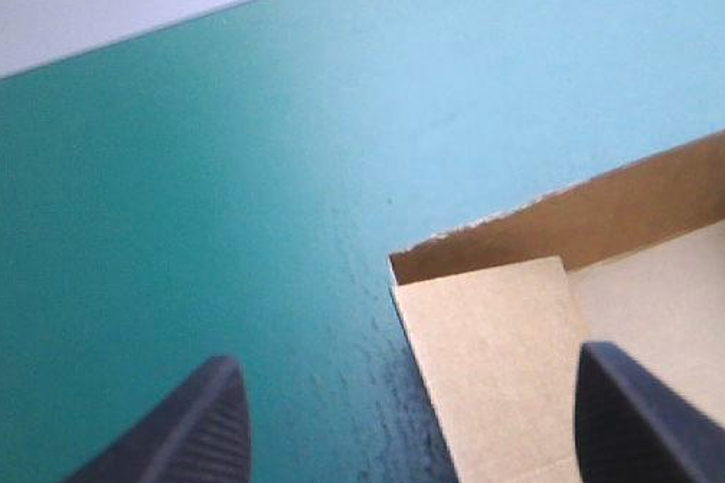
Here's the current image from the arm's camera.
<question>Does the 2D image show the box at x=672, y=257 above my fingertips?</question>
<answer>yes</answer>
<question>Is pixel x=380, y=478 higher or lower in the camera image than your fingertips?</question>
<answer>lower</answer>
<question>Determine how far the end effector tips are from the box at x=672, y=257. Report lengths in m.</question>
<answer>0.339 m</answer>
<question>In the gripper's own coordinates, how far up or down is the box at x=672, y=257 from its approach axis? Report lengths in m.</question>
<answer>down 0.101 m</answer>
